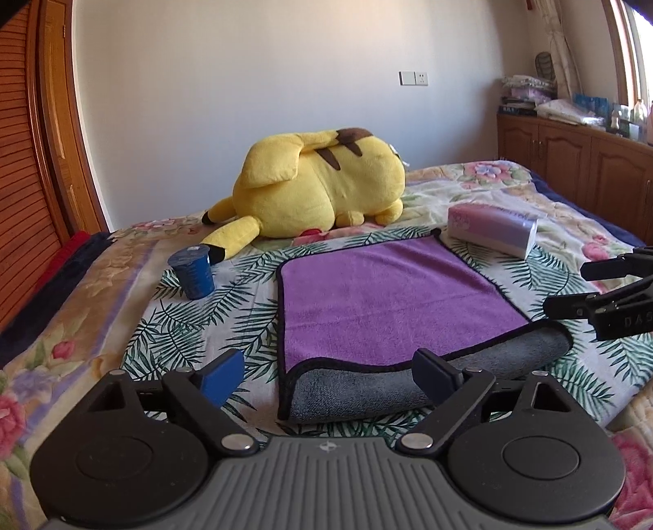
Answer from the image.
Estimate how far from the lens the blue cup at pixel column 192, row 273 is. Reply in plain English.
I'd say 413 mm.
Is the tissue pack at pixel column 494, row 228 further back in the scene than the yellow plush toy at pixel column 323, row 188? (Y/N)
N.
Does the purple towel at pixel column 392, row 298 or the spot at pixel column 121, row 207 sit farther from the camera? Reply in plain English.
My answer is the spot at pixel column 121, row 207.
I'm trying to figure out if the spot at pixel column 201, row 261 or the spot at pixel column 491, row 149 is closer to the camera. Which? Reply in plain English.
Should be the spot at pixel column 201, row 261.
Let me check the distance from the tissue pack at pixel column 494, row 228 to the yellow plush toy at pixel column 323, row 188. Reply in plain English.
It comes to 352 mm.
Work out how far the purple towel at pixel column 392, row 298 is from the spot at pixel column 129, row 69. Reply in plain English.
Somewhere around 1822 mm.
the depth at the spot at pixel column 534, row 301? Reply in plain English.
The camera is 338 mm from the spot at pixel column 534, row 301.
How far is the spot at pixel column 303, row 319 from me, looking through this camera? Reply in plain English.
It's roughly 359 mm from the lens.
